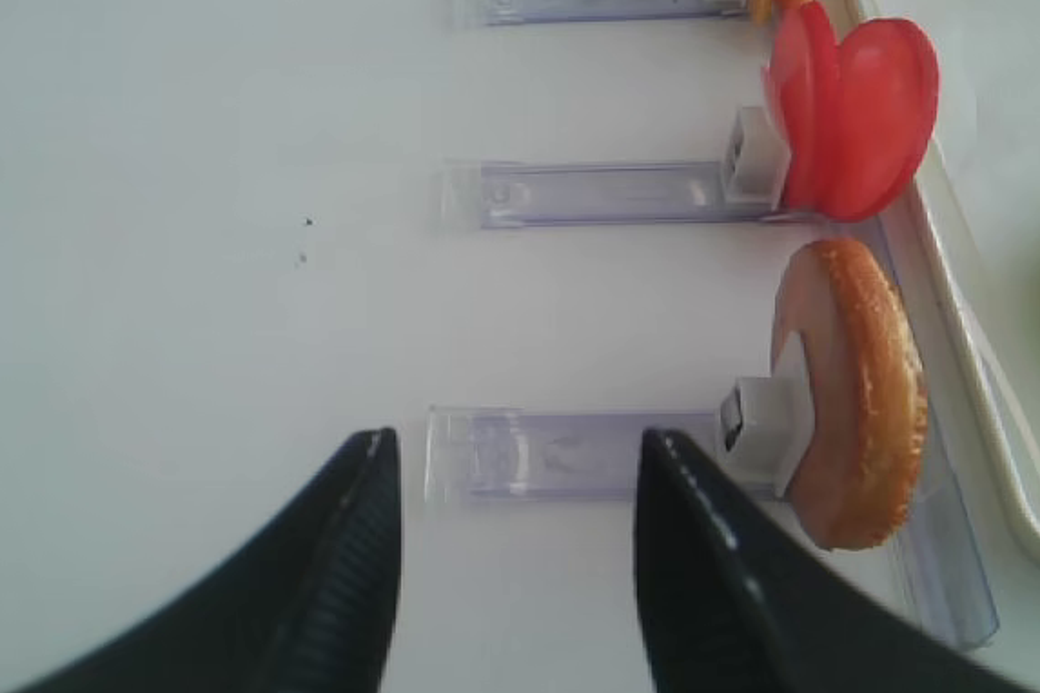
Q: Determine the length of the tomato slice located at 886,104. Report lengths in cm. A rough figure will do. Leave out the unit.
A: 8
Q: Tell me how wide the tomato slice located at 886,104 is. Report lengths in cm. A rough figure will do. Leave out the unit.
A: 3
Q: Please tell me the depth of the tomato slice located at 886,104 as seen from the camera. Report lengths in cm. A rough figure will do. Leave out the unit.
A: 33
